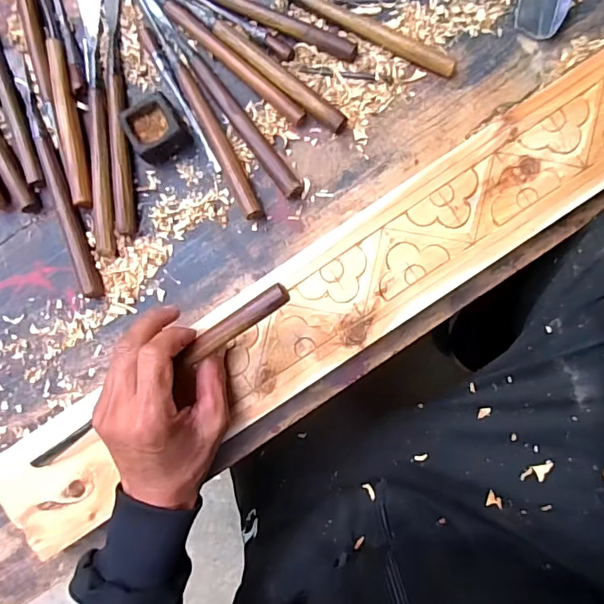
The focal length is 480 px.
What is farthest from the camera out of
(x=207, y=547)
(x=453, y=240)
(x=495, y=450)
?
(x=207, y=547)

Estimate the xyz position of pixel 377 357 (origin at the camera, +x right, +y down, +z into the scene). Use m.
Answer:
(0.069, 0.050, 0.427)

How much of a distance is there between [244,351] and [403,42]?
0.31 metres

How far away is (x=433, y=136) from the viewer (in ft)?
1.42

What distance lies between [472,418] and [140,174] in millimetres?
396

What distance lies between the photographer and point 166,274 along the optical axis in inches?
17.90

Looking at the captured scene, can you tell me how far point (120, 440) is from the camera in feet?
1.11

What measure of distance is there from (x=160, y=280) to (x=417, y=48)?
12.40 inches

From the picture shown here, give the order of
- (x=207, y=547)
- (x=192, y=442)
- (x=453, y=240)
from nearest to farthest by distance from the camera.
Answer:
(x=192, y=442) < (x=453, y=240) < (x=207, y=547)

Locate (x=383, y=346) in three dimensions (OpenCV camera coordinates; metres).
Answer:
(0.074, 0.040, 0.425)

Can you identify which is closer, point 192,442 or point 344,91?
point 192,442

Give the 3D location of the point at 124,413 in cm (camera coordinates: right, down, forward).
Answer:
(-12.2, 7.7, 33.9)

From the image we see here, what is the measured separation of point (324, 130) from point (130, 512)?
36.3 cm

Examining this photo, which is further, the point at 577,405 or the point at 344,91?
the point at 344,91

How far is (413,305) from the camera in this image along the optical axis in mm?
401

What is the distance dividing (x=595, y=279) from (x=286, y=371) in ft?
0.86

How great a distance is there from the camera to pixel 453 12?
43.5 cm

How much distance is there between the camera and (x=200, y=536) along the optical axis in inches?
35.18

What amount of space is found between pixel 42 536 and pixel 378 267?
37.3cm

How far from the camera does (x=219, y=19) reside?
1.495 feet

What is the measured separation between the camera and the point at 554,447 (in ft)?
1.32

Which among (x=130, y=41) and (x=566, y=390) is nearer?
(x=566, y=390)

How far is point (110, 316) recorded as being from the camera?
460 millimetres
